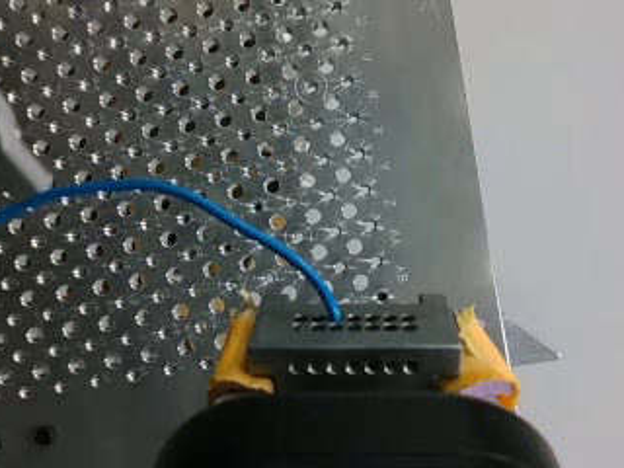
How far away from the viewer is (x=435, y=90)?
31.9cm

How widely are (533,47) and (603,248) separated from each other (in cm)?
11.9

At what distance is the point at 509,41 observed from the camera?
1.054 ft

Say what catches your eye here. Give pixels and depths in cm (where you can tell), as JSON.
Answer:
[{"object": "blue cable", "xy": [174, 190]}, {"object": "black connector", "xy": [353, 344], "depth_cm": 10.8}, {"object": "perforated table", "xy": [170, 88], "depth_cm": 32.7}]

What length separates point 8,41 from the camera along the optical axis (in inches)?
13.12

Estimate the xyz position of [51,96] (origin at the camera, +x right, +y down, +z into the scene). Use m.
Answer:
(-0.141, -0.075, 0.331)

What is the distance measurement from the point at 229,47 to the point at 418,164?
0.12m

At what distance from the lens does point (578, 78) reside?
31.9cm

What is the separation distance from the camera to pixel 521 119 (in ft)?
1.06

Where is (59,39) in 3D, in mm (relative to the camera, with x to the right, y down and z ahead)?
(-137, -105, 332)

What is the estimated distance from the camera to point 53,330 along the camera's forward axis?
327 millimetres

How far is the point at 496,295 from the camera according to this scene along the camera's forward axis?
314 millimetres

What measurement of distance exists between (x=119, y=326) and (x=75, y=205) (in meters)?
0.07

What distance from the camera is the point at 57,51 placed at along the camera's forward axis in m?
0.33

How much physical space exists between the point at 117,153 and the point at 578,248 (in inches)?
10.31
